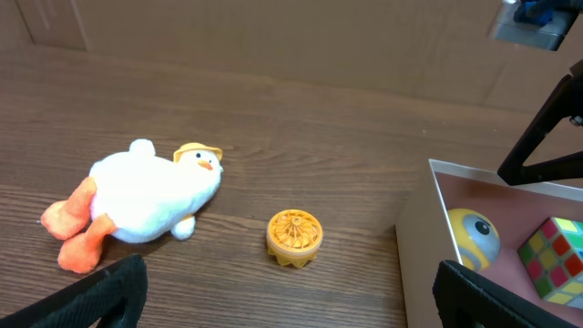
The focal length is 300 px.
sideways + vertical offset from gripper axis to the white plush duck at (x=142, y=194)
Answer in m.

left: 0.119m / down: 0.053m

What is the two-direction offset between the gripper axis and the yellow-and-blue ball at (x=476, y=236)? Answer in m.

right: 0.158m / down: 0.093m

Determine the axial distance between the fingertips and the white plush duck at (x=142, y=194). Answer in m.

0.130m

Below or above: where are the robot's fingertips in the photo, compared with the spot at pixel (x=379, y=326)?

above

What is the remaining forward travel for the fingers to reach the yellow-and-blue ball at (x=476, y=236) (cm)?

12.8cm

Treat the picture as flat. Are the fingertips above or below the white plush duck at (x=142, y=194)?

below

